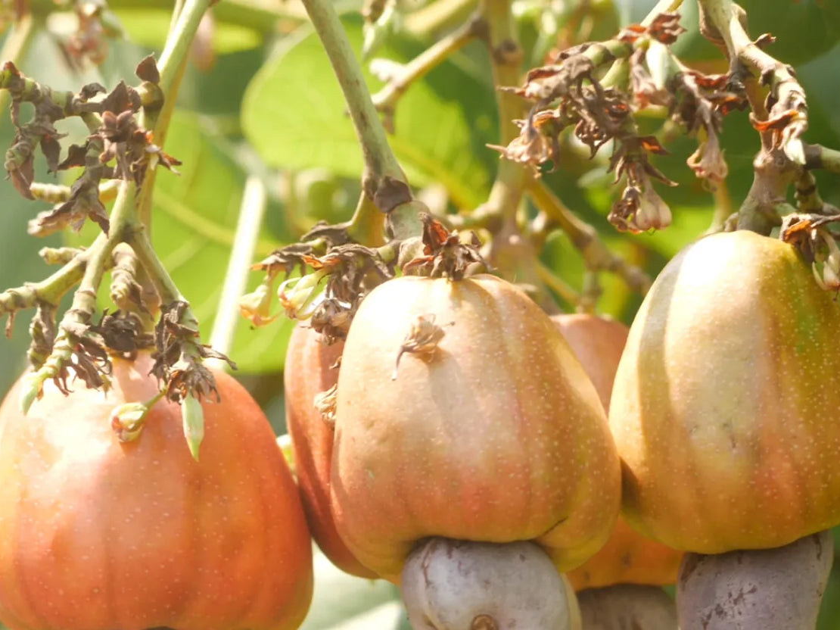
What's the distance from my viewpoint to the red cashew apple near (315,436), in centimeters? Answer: 40.9cm
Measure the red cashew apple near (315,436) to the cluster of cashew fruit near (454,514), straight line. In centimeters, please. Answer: 4.6cm
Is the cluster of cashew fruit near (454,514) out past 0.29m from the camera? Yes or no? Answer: Yes
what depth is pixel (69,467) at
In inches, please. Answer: 15.5in
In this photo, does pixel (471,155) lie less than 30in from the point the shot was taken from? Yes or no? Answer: Yes
